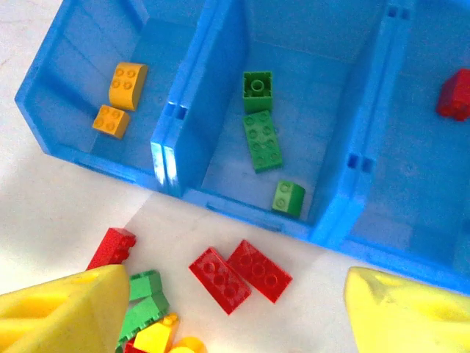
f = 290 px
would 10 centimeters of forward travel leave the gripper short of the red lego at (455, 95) yes
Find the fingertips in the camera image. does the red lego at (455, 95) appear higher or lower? higher
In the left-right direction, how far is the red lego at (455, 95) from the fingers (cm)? right: 23.0 centimeters
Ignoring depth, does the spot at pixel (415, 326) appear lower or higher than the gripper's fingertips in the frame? lower
